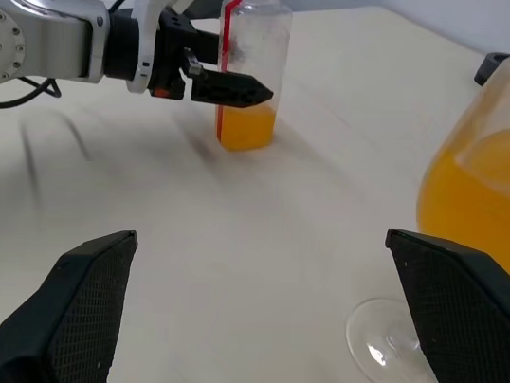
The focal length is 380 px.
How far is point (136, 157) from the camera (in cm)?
37.3
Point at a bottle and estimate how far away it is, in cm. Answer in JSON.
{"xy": [255, 21], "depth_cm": 30.4}
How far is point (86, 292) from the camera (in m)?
0.070
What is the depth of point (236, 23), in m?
0.305
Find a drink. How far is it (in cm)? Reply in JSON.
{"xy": [246, 128], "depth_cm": 36.9}
